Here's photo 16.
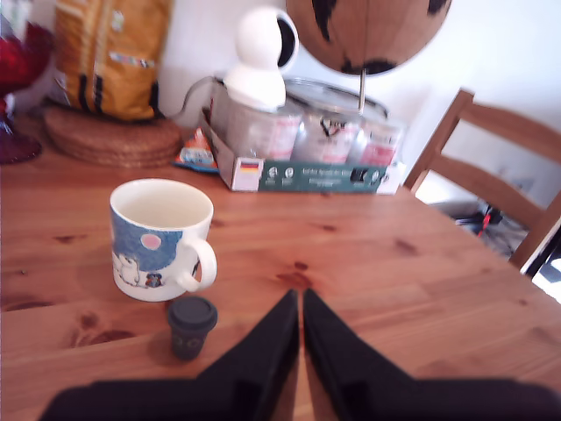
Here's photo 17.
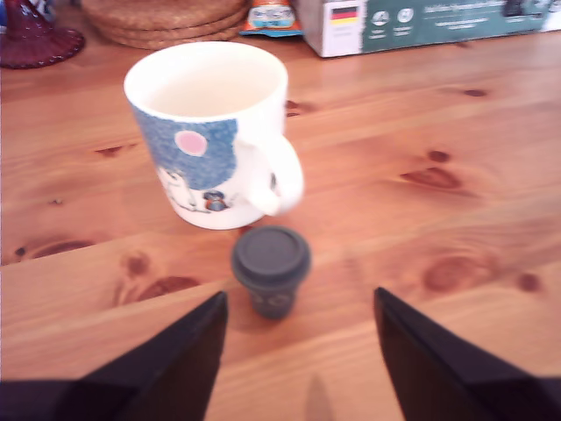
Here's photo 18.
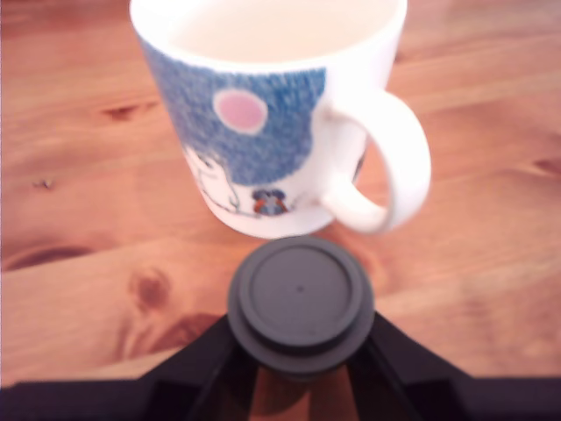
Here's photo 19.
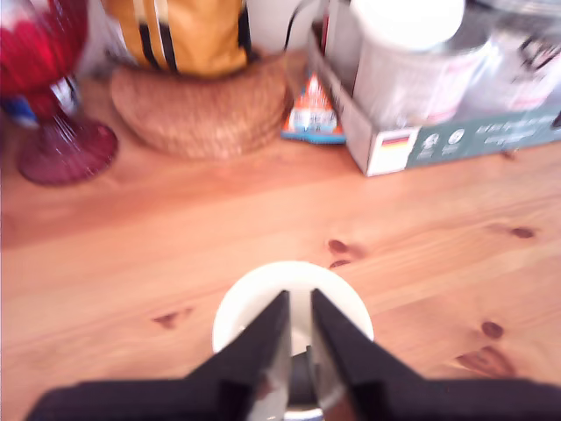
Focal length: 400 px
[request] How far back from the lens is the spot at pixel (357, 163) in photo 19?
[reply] 40.2 cm
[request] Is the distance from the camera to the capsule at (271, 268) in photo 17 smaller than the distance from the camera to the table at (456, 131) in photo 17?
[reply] yes
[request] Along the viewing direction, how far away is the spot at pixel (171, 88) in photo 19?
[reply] 41.5 cm
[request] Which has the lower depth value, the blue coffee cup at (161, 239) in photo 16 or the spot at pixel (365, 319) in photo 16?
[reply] the blue coffee cup at (161, 239) in photo 16
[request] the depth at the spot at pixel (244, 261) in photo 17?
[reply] 17.0 cm
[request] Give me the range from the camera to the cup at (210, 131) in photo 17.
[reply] 18.1 cm
